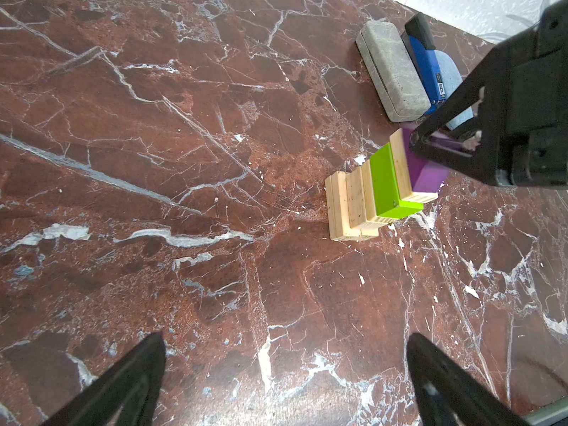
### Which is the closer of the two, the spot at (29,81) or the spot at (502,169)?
The spot at (502,169)

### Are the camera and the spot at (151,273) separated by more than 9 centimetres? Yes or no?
Yes

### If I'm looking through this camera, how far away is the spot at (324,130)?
33.7 centimetres

